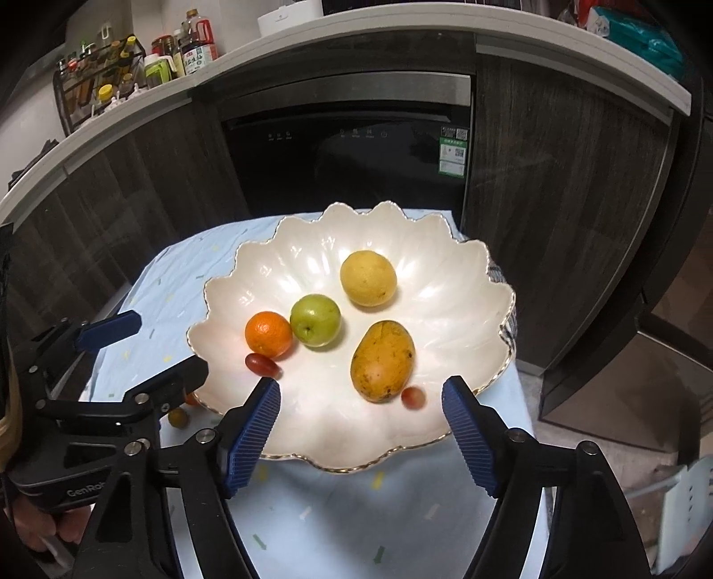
Checking: how far is the point at <542, 275> from my camera right now? Report lengths in millimetres. Digits only.
Answer:
438
Say the depth of the point at <492, 254>. Report lengths in millimetres. Digits only.
Answer:
471
For the small red grape tomato located at <412, 397> and the point at <506, 506>, how much farther from the camera is the first? Report lengths in millimetres. Digits only.
Answer:
167
Work out which of the point at <219, 148> and the point at <182, 138> is closer to the camera.
Answer:
point at <182, 138>
How far is the point at <556, 247> from me, looking through this camera? Report lengths in millimetres. Digits only.
Answer:
384
If you stretched a string from the small red grape tomato located at <412, 397> straight to the point at <542, 275>, how long would it be? Report lengths in millimetres. Digits only.
Answer:
401
How far is the point at <407, 236> from me, looking through this camera? Report lengths in millimetres. Digits only.
Answer:
299
What's the length of the vector from the point at <219, 148> to the point at <407, 236>? Report lengths in millimetres. Digits only.
Answer:
617
